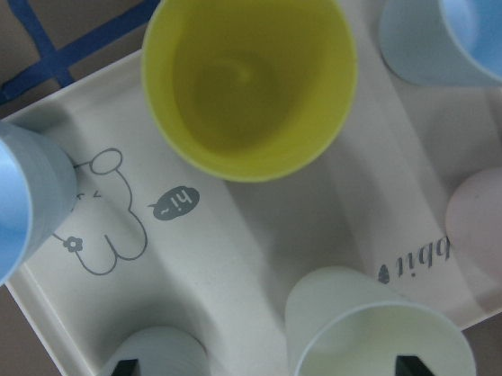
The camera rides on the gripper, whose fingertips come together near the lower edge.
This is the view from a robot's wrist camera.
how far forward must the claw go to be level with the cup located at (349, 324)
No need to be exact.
Still 9 cm.
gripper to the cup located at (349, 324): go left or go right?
right
